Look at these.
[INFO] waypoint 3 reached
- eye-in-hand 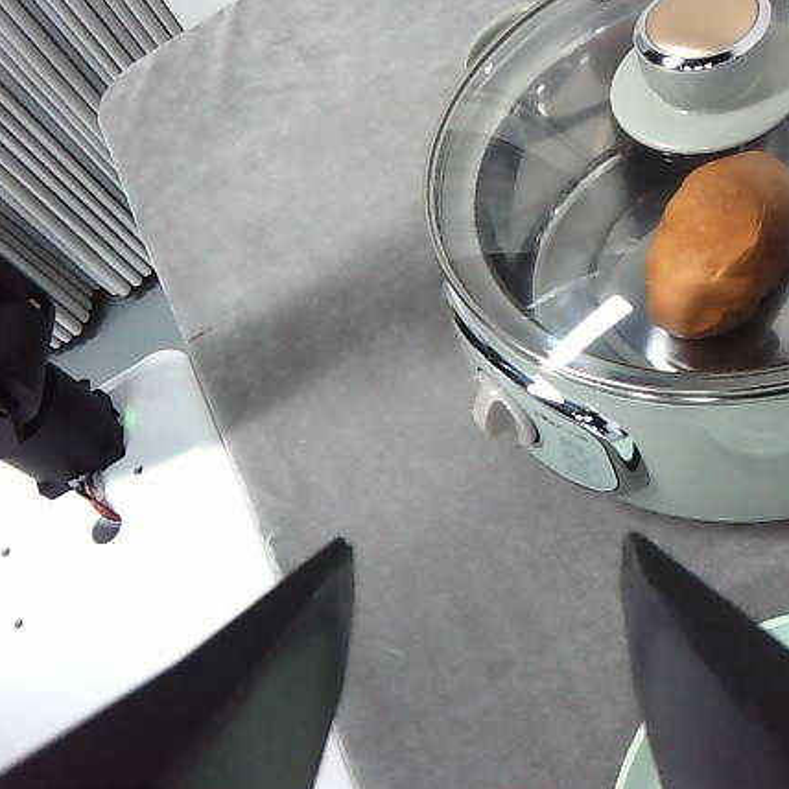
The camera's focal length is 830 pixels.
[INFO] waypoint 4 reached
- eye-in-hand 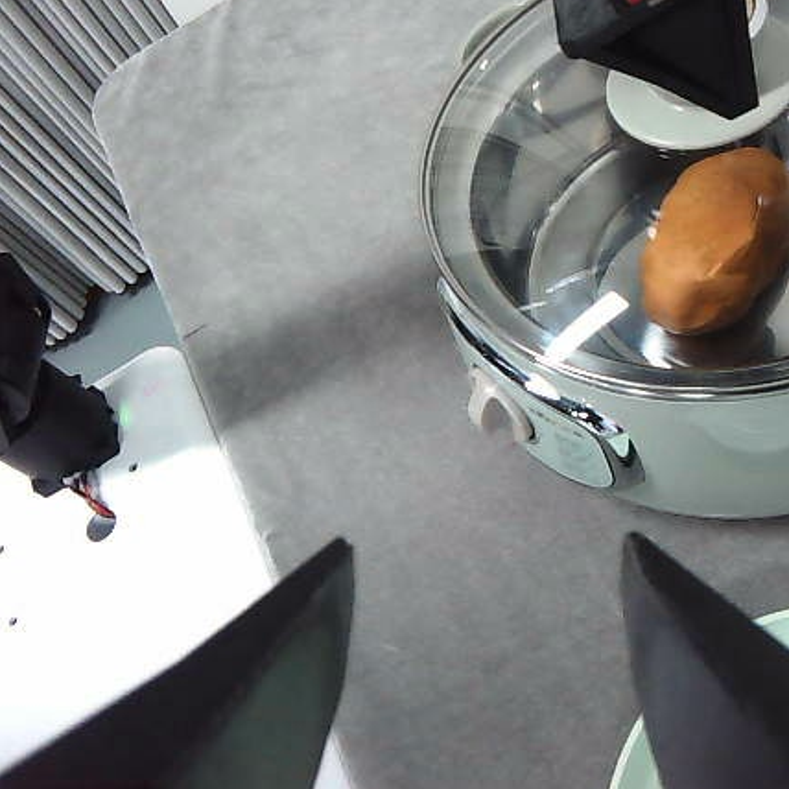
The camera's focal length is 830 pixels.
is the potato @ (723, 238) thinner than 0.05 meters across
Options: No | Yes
No
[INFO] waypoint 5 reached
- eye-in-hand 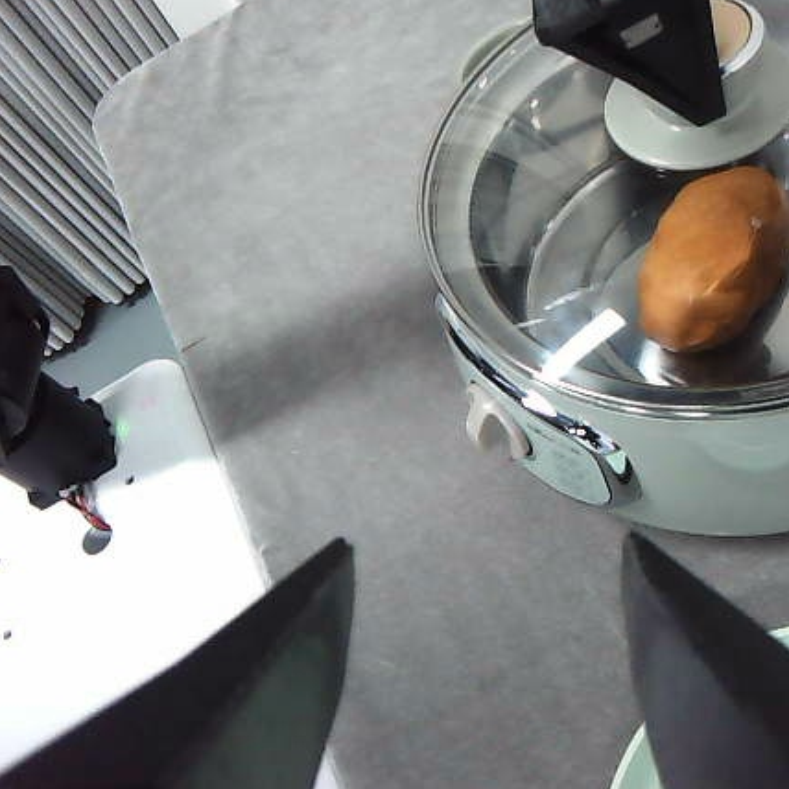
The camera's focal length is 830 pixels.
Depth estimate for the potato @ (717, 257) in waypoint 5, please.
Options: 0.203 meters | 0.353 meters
0.353 meters
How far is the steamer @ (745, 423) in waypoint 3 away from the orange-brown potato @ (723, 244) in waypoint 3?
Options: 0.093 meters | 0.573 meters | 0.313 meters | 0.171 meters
0.093 meters
